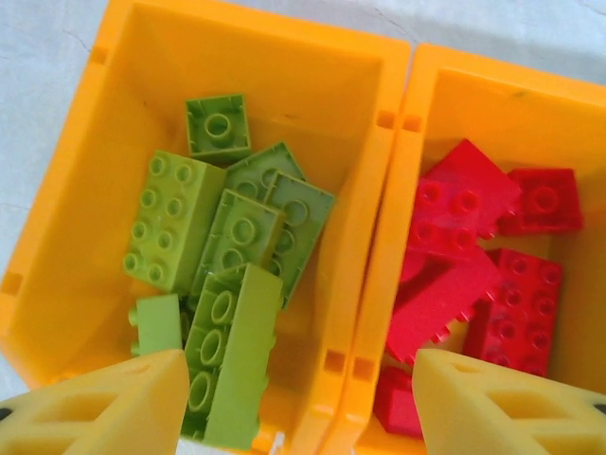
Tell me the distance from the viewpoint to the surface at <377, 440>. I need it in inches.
~6.1 inches
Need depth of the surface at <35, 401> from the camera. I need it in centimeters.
~6.5 centimeters
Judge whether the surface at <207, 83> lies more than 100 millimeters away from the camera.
yes
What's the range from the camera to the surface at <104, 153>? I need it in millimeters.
~148 millimeters
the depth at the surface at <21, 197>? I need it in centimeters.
~21.0 centimeters
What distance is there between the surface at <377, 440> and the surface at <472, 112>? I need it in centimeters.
~14.5 centimeters
